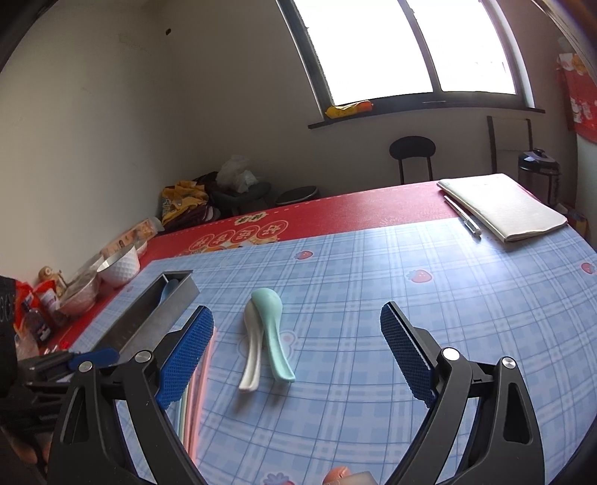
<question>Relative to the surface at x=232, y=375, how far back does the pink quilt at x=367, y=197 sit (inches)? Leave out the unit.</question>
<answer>pink quilt not visible</answer>
<question>Can you see a green spoon? True or false?</question>
<answer>true</answer>
<question>Straight-line distance, the surface at x=110, y=192 to the pen at x=468, y=223 (inches)? Leave out the unit.</question>
<answer>49.3</answer>
<question>Does the surface at x=206, y=236 or the surface at x=349, y=131 sit farther from the camera?</question>
<answer>surface at x=349, y=131</answer>
<question>Now determine: the surface at x=444, y=333 or the surface at x=311, y=222, which is farther from the camera?</question>
<answer>surface at x=311, y=222</answer>
